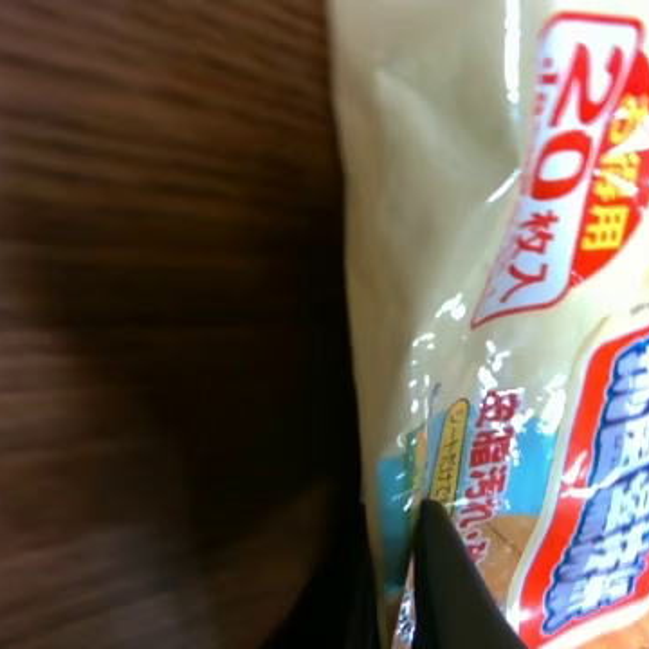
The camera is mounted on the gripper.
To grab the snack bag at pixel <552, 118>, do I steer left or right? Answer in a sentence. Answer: With the gripper as reference, the snack bag at pixel <552, 118> sits to the right.
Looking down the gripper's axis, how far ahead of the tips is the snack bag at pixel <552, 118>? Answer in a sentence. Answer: To be level with the snack bag at pixel <552, 118>, the gripper must still advance 23mm.
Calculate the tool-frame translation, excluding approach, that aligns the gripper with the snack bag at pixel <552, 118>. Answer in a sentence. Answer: In the gripper's own frame, pointing the fingers straight at the snack bag at pixel <552, 118> calls for a shift of 24mm right and 62mm up.
